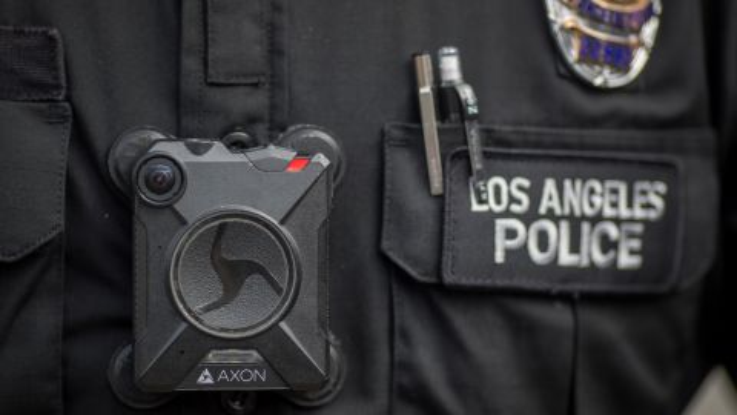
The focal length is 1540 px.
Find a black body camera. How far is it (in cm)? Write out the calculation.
Pixel: (231, 262)
Opposite edges: (221, 142), (240, 388)
Size in pixels = √((240 − 221)² + (388 − 142)²) = 247 px
Physical size ≈ 8.8 cm
Depth = focal length × physical size / size in pixels = 1540 × 8.8 / 247 = 54.9 cm
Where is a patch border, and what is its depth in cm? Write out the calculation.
Pixel: (558, 285)
Opposite edges: (444, 229), (684, 220)
Size in pixels = √((684 − 444)² + (229 − 220)²) = 240 px
Physical size ≈ 9.4 cm
Depth = focal length × physical size / size in pixels = 1540 × 9.4 / 240 = 60.3 cm
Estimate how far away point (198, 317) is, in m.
0.546
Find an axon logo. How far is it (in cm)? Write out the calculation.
Pixel: (232, 375)
Opposite edges: (197, 378), (264, 374)
Size in pixels = √((264 − 197)² + (378 − 374)²) = 67 px
Physical size ≈ 2.4 cm
Depth = focal length × physical size / size in pixels = 1540 × 2.4 / 67 = 55.2 cm
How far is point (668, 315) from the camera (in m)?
0.640
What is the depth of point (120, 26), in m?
0.580
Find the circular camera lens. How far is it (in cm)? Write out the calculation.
Pixel: (160, 180)
Opposite edges: (158, 205), (160, 157)
Size in pixels = √((160 − 158)² + (205 − 157)²) = 48 px
Physical size ≈ 1.7 cm
Depth = focal length × physical size / size in pixels = 1540 × 1.7 / 48 = 54.5 cm
